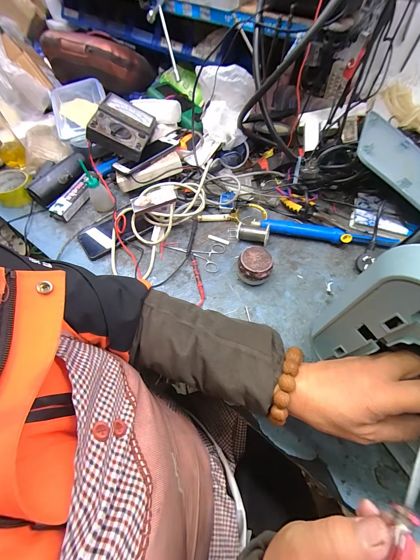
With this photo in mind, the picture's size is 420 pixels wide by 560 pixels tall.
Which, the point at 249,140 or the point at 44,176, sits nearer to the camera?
the point at 44,176

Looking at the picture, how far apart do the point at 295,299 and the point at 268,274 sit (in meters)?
0.072

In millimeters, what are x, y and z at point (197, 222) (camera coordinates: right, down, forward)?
(-28, -130, 543)

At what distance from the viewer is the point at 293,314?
42.8 centimetres

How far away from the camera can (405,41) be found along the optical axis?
1.777ft

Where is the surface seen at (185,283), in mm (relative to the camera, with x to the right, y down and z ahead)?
(-46, 7, 464)

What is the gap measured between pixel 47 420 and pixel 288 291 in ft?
1.279

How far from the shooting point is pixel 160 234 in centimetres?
52.1

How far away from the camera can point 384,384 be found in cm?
22.8

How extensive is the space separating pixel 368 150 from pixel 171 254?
0.423 m

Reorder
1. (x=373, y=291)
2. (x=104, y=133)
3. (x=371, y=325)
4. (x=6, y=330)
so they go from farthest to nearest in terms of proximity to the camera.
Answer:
(x=104, y=133), (x=371, y=325), (x=373, y=291), (x=6, y=330)

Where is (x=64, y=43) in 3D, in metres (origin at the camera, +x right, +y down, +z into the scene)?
(-0.342, -0.556, 0.566)

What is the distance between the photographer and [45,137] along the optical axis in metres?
0.625

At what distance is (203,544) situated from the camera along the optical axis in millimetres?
293

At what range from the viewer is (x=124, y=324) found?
0.299 metres

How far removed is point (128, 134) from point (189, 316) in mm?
426

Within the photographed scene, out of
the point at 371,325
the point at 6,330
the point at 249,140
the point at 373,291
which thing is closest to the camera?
the point at 6,330

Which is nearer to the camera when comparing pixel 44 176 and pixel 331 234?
pixel 331 234

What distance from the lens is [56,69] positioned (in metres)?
0.643

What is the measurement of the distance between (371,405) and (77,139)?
722 millimetres

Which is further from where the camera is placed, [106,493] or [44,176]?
[44,176]

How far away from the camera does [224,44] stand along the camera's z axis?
0.472m

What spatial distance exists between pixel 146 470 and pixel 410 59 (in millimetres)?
918
